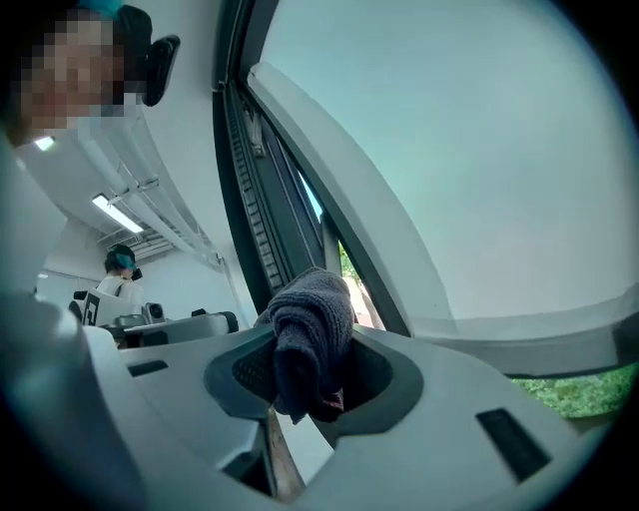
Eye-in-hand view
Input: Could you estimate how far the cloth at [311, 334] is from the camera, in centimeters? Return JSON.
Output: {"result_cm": 7.8}
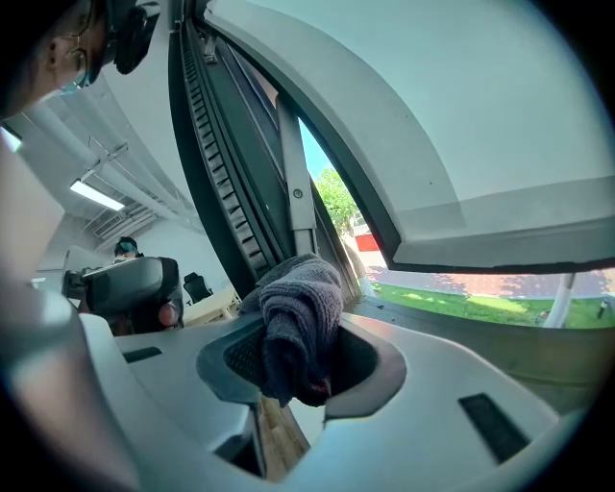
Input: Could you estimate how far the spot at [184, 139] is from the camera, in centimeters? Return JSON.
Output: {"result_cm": 12.5}
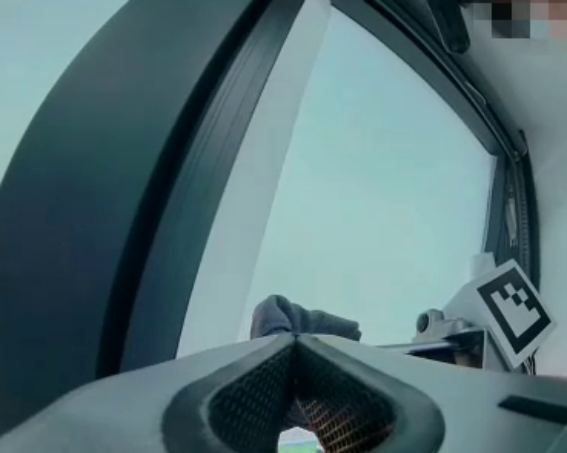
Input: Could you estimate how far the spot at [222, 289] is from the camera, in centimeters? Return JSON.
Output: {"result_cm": 31.3}
